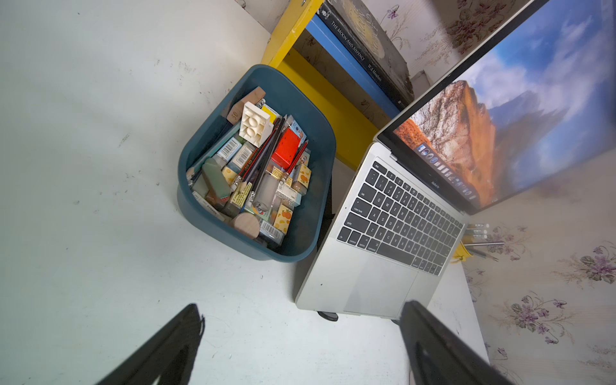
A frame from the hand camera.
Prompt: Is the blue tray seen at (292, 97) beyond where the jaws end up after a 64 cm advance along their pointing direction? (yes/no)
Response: No.

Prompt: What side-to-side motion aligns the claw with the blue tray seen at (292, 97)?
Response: Left by 1.8 cm.

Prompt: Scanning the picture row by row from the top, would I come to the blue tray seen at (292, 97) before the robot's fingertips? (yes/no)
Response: Yes.

